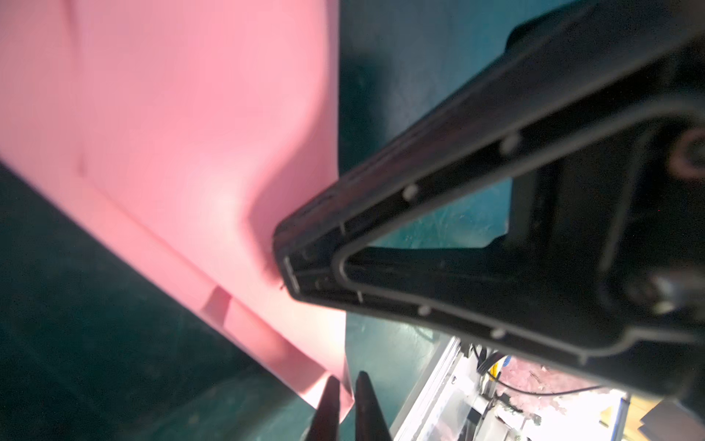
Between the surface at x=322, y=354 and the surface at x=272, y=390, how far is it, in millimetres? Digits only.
20
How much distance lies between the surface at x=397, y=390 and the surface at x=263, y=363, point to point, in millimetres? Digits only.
141
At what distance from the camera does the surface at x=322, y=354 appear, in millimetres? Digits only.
95
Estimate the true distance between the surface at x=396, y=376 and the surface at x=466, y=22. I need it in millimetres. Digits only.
186
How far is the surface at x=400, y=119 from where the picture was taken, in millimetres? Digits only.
89
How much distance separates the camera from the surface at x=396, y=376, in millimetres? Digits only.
169
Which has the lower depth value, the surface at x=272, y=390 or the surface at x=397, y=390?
surface at x=272, y=390
